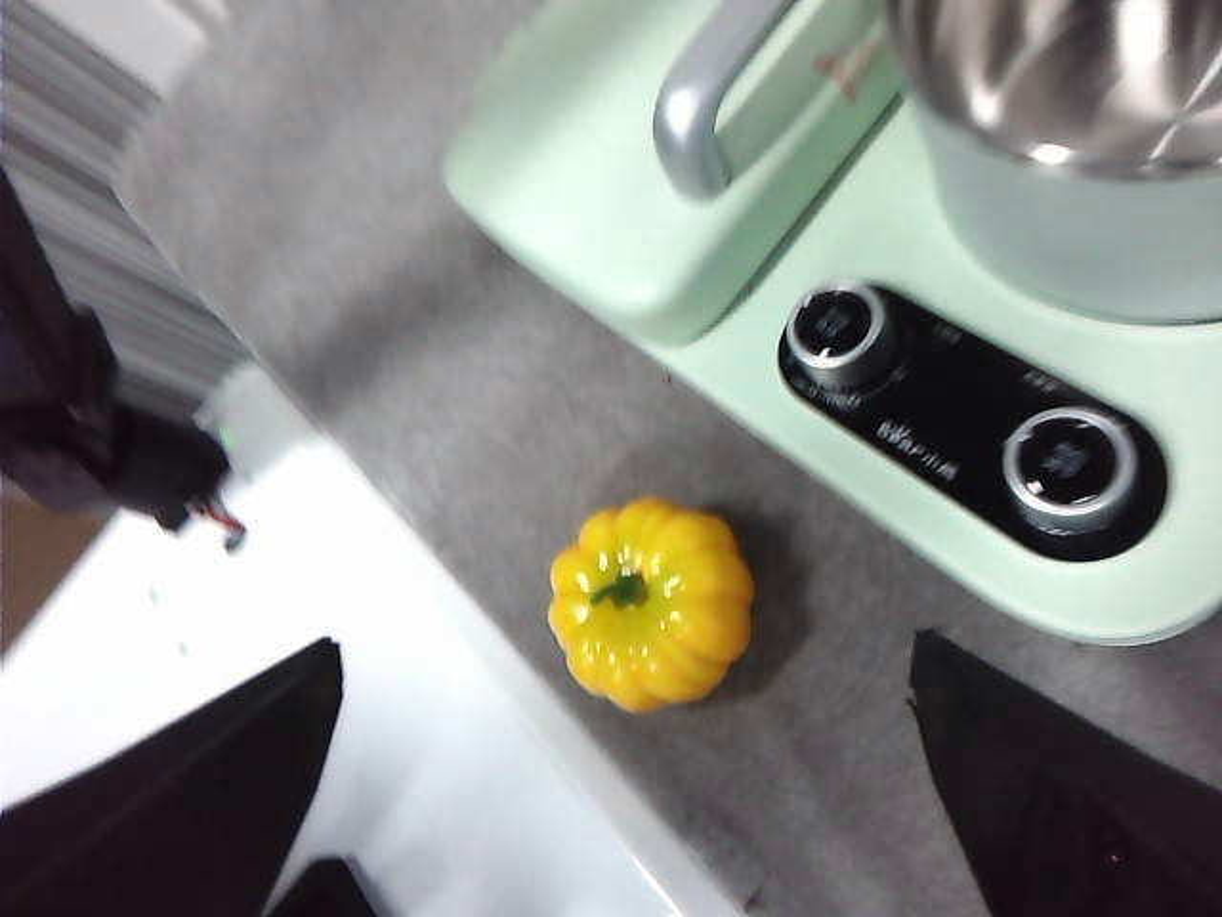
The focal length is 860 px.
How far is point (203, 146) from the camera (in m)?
0.683
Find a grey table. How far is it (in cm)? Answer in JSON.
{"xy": [480, 440], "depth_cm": 45.1}
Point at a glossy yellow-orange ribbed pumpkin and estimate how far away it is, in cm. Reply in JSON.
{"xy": [652, 604], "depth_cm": 31.8}
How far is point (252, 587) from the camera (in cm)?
49.6
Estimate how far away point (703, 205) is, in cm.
31.7
